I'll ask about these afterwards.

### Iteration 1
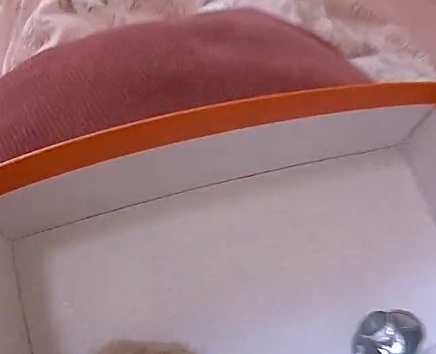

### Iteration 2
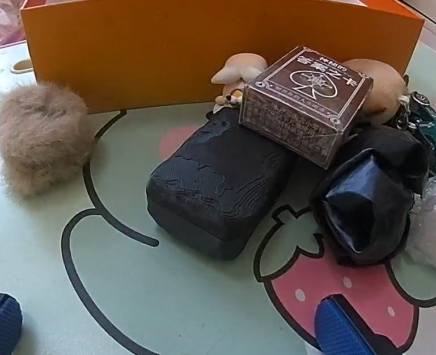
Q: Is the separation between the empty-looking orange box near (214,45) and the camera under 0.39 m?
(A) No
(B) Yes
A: B
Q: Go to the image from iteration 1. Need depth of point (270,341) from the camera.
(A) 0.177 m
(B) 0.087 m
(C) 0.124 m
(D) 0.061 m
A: A
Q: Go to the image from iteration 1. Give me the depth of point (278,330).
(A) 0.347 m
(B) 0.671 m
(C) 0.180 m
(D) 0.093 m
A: C
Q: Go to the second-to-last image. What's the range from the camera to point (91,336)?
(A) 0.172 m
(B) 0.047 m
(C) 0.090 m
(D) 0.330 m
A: A
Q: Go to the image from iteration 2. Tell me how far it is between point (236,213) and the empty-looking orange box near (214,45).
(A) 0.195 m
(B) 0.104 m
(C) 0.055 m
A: B
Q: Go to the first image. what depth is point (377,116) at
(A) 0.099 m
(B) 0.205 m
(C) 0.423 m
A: B
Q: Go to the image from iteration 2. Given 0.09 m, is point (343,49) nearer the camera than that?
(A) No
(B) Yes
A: A
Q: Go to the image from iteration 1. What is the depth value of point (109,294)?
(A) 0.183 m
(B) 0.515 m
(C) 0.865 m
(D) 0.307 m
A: A
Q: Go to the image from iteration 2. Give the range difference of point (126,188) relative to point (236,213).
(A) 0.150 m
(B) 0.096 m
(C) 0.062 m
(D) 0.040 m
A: D
